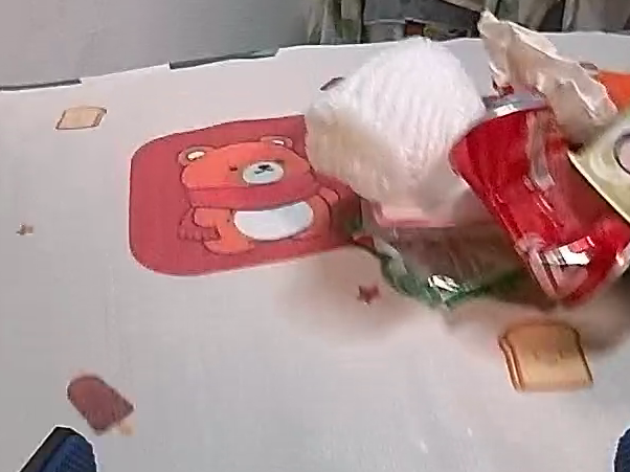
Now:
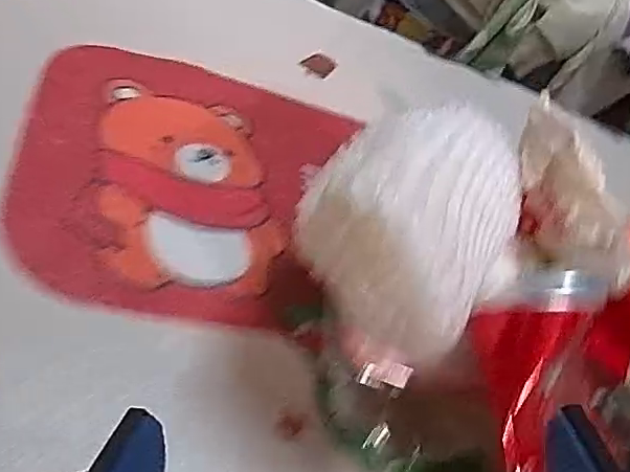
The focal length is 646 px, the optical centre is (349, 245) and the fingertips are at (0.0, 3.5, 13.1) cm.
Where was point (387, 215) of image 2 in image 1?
[344, 116]
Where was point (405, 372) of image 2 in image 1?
[407, 211]
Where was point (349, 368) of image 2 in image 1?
[389, 240]
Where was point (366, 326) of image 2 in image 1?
[365, 188]
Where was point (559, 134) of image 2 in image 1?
[506, 34]
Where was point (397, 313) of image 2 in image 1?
[379, 173]
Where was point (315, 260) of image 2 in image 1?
[327, 171]
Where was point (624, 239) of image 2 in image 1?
[581, 79]
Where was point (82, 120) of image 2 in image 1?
[169, 180]
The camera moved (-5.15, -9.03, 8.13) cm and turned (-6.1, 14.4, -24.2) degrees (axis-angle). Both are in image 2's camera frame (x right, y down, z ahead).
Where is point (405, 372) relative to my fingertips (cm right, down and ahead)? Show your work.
In image 1: (407, 211)
Lens distortion: small
Corrected for the turn = (407, 211) rotated by (6.1, -14.4, 24.2) degrees = (272, 136)
Shift in y = 136 - 372 = -236 px
Pixels from centre = 136 - 245 = -109 px
Depth = (focal length × move down - pixels from centre × move ahead) / shift = (646 × (-9.03) - (-109) × 8.13) / (-236) = (-5833.38 - (-886.17)) / (-236) = -4947.21 / (-236) = 21.0 cm
Right of the camera = (x - centre x) × depth / focal length = (405 - 349) × 21.0 / 646 = 1.8 cm
Down from the camera = (y - centre y) × depth / focal length = (372 - 245) × 21.0 / 646 = 4.1 cm
Offset = (right, down, depth) - fingertips = (1.8, 4.1, 21.0) - (0.0, 3.5, 13.1) = (1.8, 0.6, 7.9) cm
Between the fingers? no
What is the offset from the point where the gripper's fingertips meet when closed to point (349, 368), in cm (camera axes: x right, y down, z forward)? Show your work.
In image 1: (389, 240)
Lens distortion: small
Corrected for the turn = (389, 240) rotated by (6.1, -14.4, 24.2) degrees = (243, 155)
Shift in y = 155 - 368 = -213 px
Pixels from centre = 155 - 245 = -90 px
Depth = (focal length × move down - pixels from centre × move ahead) / shift = (646 × (-9.03) - (-90) × 8.13) / (-213) = (-5833.38 - (-731.7)) / (-213) = -5101.68 / (-213) = 24.0 cm
Right of the camera = (x - centre x) × depth / focal length = (349 - 349) × 24.0 / 646 = 0.0 cm
Down from the camera = (y - centre y) × depth / focal length = (368 - 245) × 24.0 / 646 = 4.6 cm
Offset = (right, down, depth) - fingertips = (0.0, 4.6, 24.0) - (0.0, 3.5, 13.1) = (0.0, 1.1, 10.9) cm
Between the fingers? no
